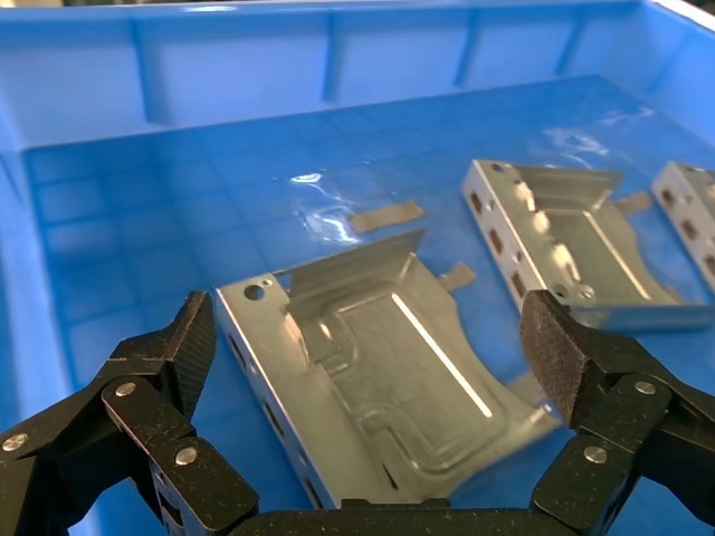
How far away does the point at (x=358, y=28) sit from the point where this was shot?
29.2 centimetres.
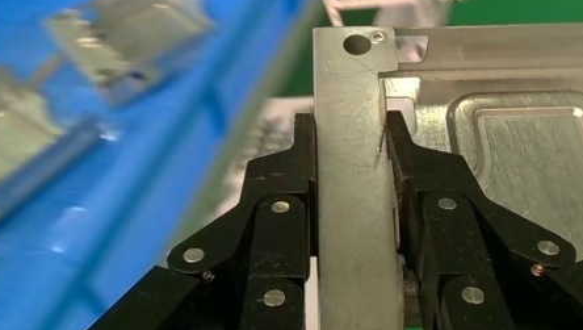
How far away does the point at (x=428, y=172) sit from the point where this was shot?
12.9 centimetres.
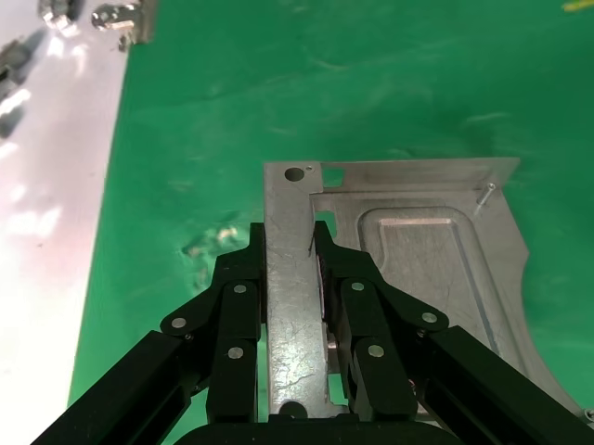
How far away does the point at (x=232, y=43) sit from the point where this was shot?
31.7 centimetres.
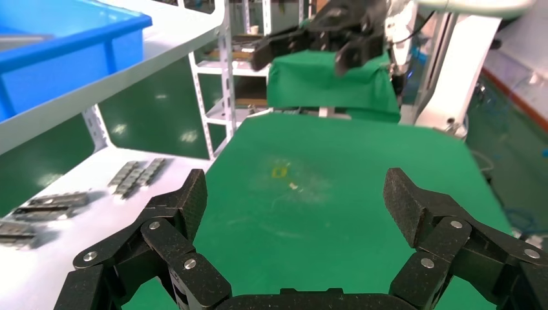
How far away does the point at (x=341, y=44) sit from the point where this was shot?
35.2 centimetres.
